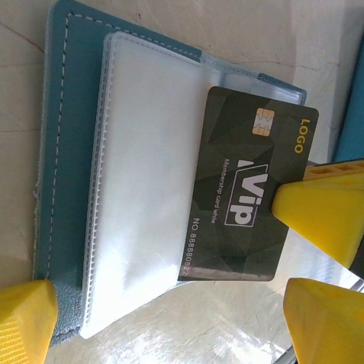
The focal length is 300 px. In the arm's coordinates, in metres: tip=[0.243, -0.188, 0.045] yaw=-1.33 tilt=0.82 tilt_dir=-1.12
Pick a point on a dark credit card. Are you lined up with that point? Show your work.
Dark credit card: pixel (243, 184)
Spot straight below the gripper: (130, 271)
Offset right in the image ≈ 0.058 m
Offset up in the image ≈ 0.021 m
Image right, in the arm's axes = (cos(yaw), sin(yaw)) = (cos(-1.33), sin(-1.33)) = (0.238, -0.971)
Image up, in the arm's axes = (-sin(yaw), cos(yaw)) = (0.971, 0.238)
Move = offset right · image right + offset up · image up = 0.058 · (0.238, -0.971) + 0.021 · (0.971, 0.238) = (0.034, -0.051) m
Goal = tip + move = (0.243, -0.188) + (0.034, -0.051) = (0.277, -0.239) m
Distance to move = √(0.034² + (-0.051)²) = 0.061 m
Lined up (within 0.02 m)? 0.061 ≥ 0.02, so no
